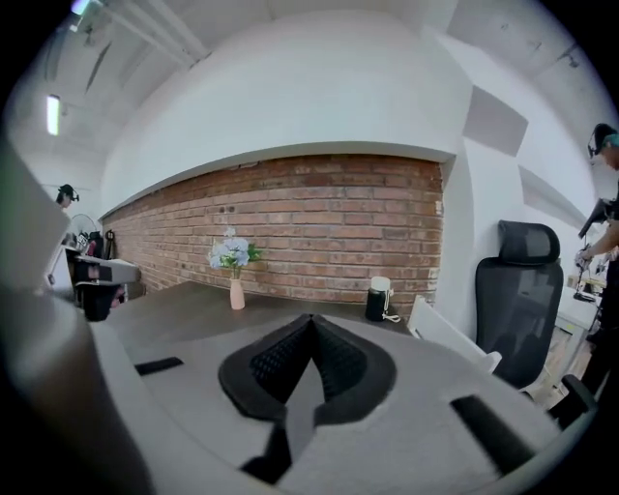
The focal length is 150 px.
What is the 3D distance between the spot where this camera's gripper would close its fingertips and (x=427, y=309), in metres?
0.52

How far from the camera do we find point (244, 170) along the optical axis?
699 millimetres

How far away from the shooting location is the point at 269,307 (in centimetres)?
58.0

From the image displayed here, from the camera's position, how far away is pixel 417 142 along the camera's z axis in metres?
0.42

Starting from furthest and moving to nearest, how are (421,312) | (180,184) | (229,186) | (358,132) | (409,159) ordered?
(180,184) → (229,186) → (409,159) → (358,132) → (421,312)

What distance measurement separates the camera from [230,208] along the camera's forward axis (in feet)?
2.38

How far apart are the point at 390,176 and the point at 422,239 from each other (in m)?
0.32

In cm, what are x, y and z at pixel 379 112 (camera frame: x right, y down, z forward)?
(27.8, -51.8, 43.5)

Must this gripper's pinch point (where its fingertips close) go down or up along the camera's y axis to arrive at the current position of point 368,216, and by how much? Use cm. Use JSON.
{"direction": "up", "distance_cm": 16.9}

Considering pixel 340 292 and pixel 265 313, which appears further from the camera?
pixel 340 292

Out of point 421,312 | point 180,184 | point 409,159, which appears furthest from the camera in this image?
point 180,184

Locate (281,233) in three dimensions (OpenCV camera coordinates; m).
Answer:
(-0.131, -0.043, 0.680)

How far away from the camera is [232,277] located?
21.93 inches

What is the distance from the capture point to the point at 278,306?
23.40 inches

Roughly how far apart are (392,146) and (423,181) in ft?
0.78

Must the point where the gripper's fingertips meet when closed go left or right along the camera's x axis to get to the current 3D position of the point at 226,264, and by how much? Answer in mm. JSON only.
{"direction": "left", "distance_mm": 273}

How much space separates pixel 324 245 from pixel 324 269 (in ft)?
0.36

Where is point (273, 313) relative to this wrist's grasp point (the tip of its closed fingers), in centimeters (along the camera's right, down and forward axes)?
(-13.7, 22.8, 43.0)

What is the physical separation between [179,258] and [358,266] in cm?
115.7

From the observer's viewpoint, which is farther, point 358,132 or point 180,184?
point 180,184

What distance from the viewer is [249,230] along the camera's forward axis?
0.71 meters

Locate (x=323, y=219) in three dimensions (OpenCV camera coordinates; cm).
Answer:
(6.1, -10.1, 64.2)

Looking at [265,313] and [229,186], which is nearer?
[265,313]

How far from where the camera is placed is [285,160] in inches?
25.77

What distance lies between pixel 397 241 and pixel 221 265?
70.4cm

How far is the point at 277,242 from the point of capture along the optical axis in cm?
68.7

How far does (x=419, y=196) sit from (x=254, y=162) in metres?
0.82
